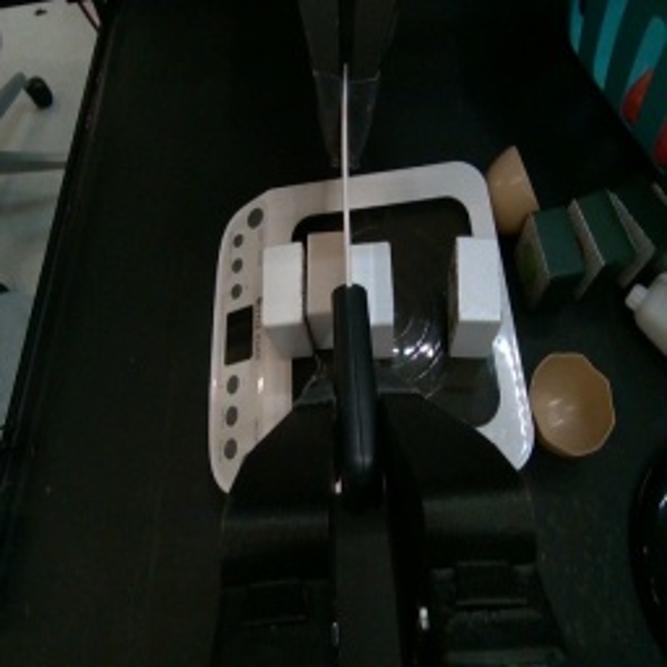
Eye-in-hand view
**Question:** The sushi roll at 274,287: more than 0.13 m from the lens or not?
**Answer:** yep

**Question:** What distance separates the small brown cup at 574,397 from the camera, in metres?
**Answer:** The estimated depth of the small brown cup at 574,397 from the camera is 0.239 m.

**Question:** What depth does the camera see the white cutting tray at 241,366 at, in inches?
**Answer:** The depth of the white cutting tray at 241,366 is 10.1 in.

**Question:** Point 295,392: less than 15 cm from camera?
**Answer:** nope

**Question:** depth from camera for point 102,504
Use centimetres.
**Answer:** From the viewpoint of this photo, point 102,504 is 26.1 cm away.

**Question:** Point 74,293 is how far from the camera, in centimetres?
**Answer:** The estimated depth of point 74,293 from the camera is 32.0 cm.

